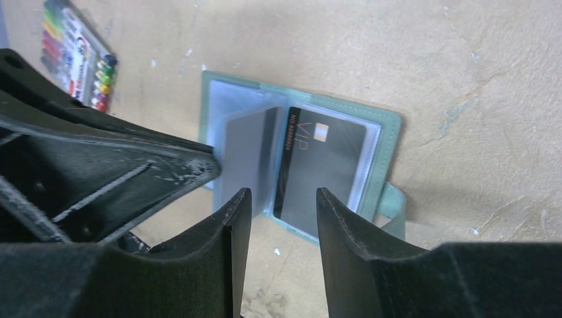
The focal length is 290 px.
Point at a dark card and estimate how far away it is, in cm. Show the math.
Location: (325, 138)
Endpoints: (280, 165), (353, 183)
Size in pixels = √((353 − 280)² + (183 − 165)²) = 75 px
True size ≈ 5.3 cm
Distance = focal length × true size ÷ size in pixels = 290 × 5.3 ÷ 75 = 20.5 cm
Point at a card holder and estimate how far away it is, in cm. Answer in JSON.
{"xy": [254, 148], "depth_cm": 18.0}
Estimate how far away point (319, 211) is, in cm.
13.1
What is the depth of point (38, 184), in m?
0.132
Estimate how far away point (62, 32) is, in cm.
33.5
